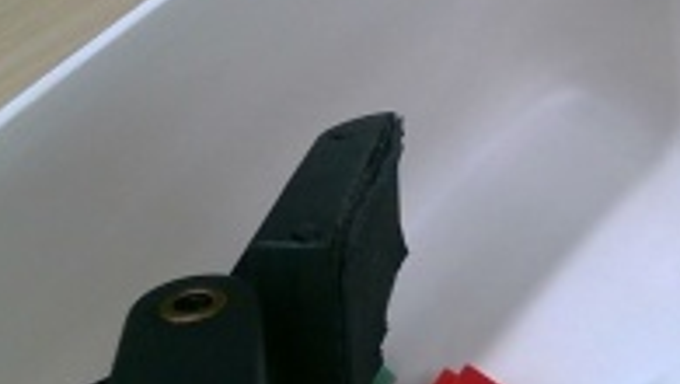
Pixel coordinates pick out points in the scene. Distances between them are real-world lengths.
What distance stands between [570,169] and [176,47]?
167 mm

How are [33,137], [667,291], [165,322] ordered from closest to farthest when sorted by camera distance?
[165,322], [33,137], [667,291]

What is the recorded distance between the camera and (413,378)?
0.240 metres

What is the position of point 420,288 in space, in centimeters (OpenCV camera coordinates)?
(2.7, 3.1, 25.2)

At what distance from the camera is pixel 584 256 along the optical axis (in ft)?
0.817

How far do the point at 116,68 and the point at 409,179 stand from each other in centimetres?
13.9

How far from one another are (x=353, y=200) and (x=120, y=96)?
0.206 ft

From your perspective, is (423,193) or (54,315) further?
(423,193)

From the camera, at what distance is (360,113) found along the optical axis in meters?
0.207

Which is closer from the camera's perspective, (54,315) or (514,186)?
(54,315)

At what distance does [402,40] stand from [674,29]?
3.86 inches

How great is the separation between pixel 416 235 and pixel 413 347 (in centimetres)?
3.8

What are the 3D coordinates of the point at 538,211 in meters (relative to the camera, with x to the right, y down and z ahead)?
(0.069, 0.007, 0.257)

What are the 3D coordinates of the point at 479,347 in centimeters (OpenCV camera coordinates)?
(4.5, 5.0, 24.1)

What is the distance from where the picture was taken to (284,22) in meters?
0.155

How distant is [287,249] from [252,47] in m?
0.082

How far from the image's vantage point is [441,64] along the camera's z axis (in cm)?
22.3

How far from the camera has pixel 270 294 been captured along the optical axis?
0.267 feet

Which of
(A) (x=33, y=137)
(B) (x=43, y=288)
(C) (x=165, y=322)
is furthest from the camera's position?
(B) (x=43, y=288)

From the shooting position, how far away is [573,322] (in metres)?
0.241

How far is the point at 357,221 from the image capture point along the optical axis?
0.277 ft

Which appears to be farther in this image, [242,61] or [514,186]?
[514,186]

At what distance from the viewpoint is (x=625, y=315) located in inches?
9.41
